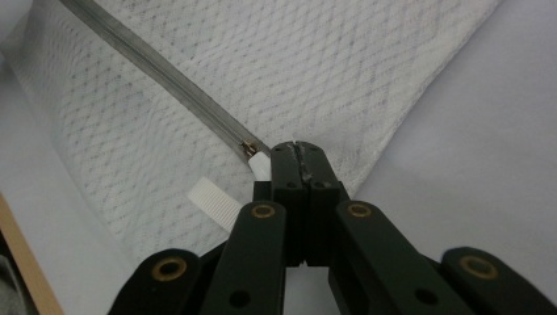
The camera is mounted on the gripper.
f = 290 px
The scene depth at point (414, 211) is ten centimetres.
In camera coordinates, point (549, 103) has a depth of nine centimetres.
The distance between the lens and point (539, 105) is nine centimetres.
